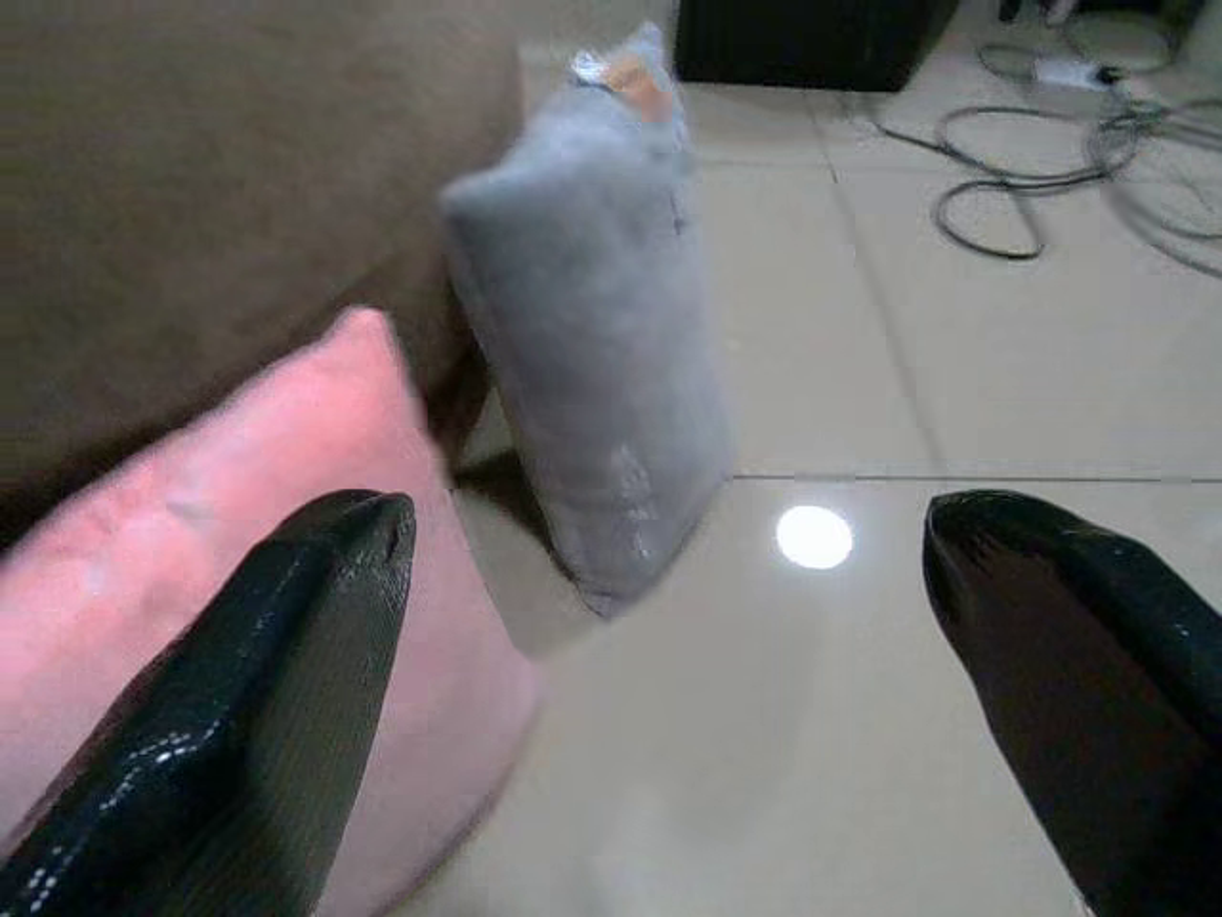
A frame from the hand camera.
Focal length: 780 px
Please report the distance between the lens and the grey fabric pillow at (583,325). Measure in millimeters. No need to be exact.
498

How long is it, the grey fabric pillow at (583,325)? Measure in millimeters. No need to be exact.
402

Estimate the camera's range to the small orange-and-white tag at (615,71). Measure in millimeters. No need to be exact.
522

